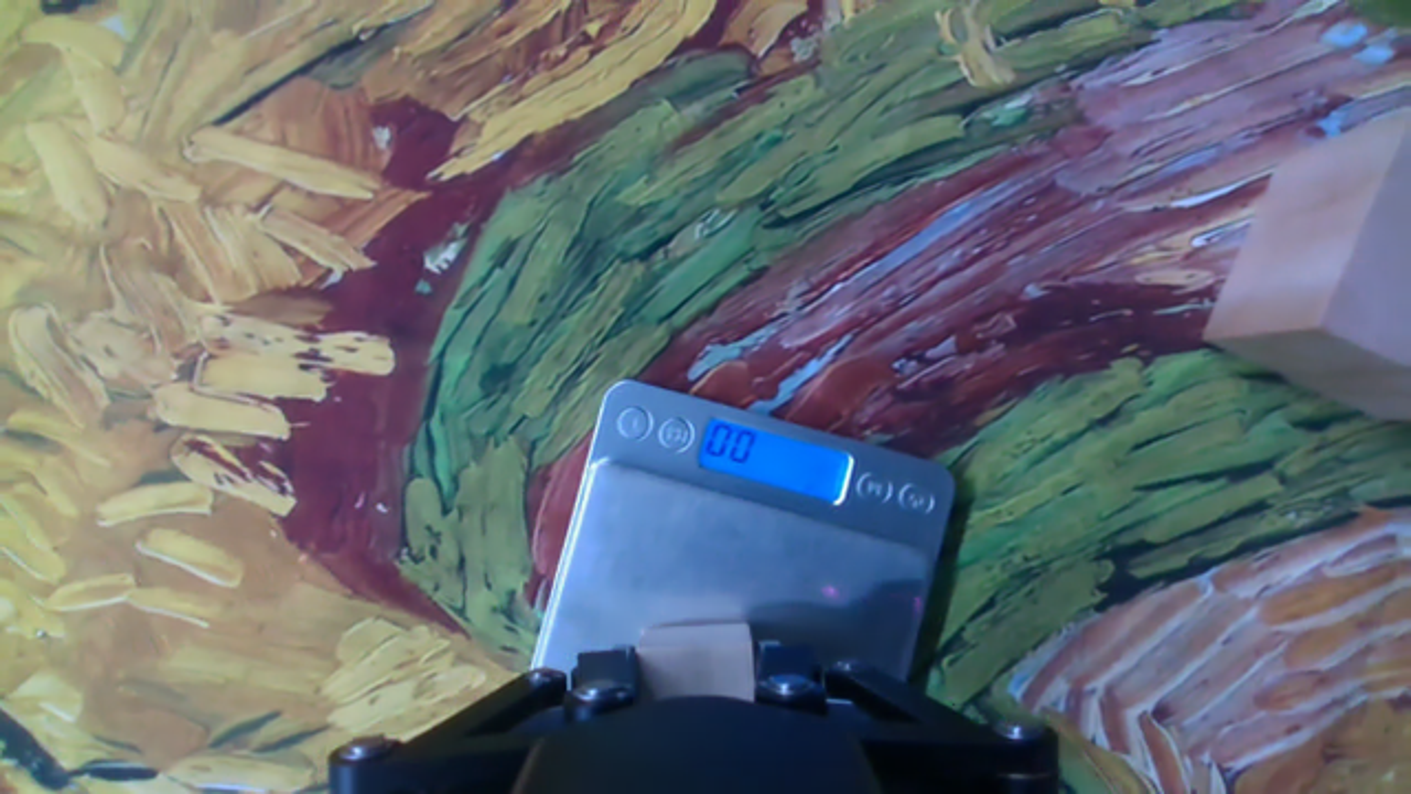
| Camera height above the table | 30 cm. |
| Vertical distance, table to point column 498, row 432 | 0 cm. |
